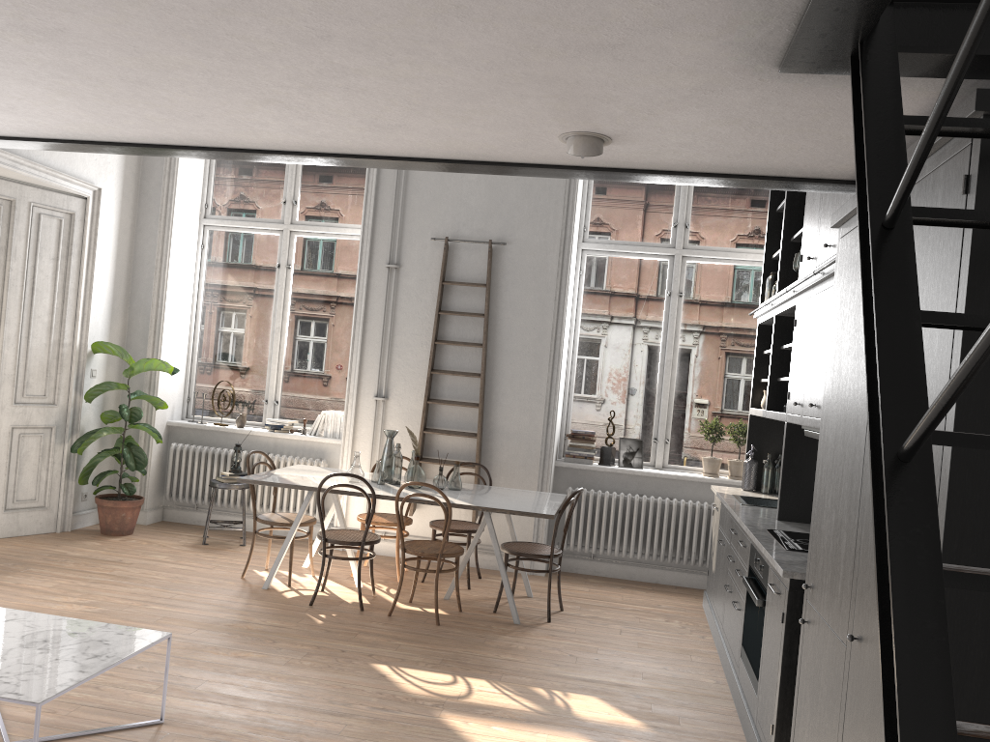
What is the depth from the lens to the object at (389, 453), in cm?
646.0
